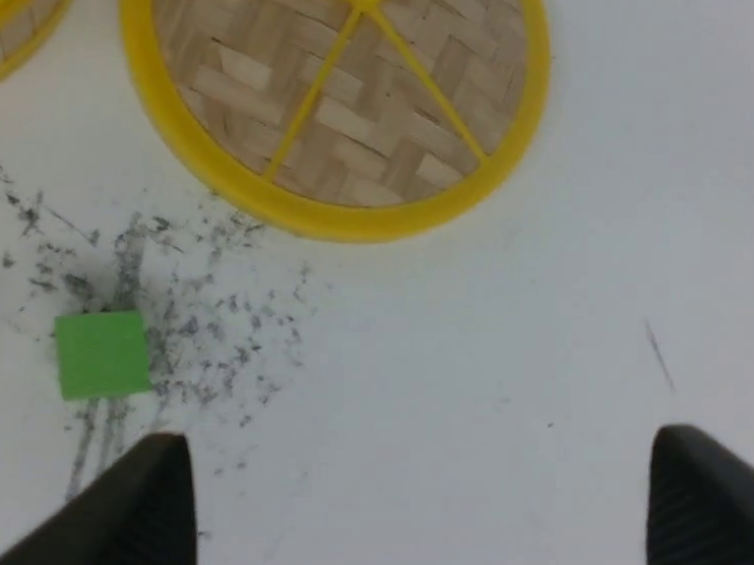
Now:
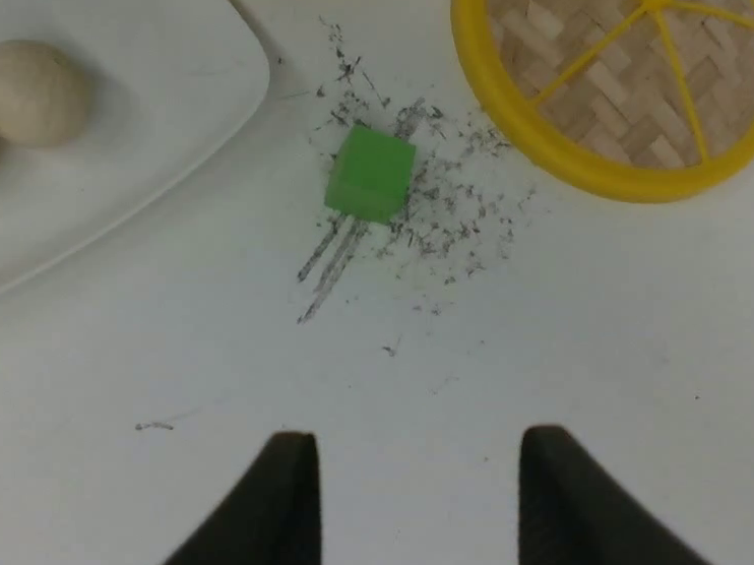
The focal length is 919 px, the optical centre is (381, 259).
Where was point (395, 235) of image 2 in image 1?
[164, 397]
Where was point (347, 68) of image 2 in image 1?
[29, 215]
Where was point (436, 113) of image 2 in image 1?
[160, 224]
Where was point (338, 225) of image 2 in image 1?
[92, 416]
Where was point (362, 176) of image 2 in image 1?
[88, 379]
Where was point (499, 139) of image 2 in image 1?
[247, 224]
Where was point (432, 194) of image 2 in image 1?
[190, 328]
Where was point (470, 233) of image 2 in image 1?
[250, 353]
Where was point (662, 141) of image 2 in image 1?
[428, 161]
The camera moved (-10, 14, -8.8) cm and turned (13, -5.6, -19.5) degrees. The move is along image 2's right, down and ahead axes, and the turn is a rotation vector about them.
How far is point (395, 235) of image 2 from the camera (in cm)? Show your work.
Match in image 1: (164, 397)
Lens distortion: small
Without the rotation = (164, 397) rotated by (-13, 5.6, 19.5) degrees = (177, 542)
Shift in y = 542 − 235 = 307 px
Pixels from centre = 542 − 259 = 283 px
Depth = (focal length × move down − pixels from centre × move ahead) / shift = (919 × 14 − 283 × (-8.8)) / 307 = (12866 − (-2490.4)) / 307 = 15356.4 / 307 = 50.0 cm
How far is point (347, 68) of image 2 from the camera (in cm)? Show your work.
Match in image 1: (29, 215)
Lens distortion: small
Without the rotation = (29, 215) rotated by (-13, 5.6, 19.5) degrees = (126, 322)
Shift in y = 322 − 68 = 254 px
Pixels from centre = 322 − 259 = 63 px
Depth = (focal length × move down − pixels from centre × move ahead) / shift = (919 × 14 − 63 × (-8.8)) / 254 = (12866 − (-554.4)) / 254 = 13420.4 / 254 = 52.8 cm
